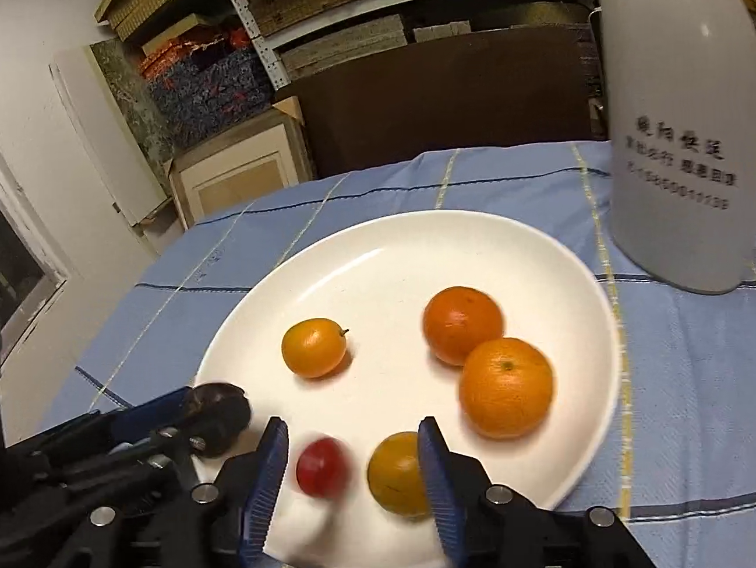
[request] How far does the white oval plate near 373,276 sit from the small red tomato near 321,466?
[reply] approx 16.1 cm
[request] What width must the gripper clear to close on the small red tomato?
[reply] 2.4 cm or so.
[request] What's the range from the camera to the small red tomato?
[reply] Roughly 15.6 cm from the viewpoint.
